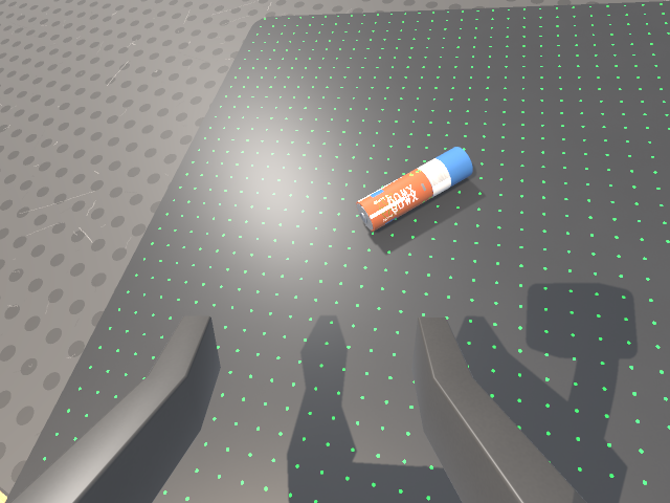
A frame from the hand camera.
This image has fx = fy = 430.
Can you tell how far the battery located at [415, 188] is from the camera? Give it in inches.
9.1in
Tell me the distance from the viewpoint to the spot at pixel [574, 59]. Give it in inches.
11.2in
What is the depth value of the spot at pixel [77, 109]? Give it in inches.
13.8in
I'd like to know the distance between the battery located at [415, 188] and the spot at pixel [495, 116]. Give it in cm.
8.6cm
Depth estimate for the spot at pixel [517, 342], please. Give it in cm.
19.7cm
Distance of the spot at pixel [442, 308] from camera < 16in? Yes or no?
yes
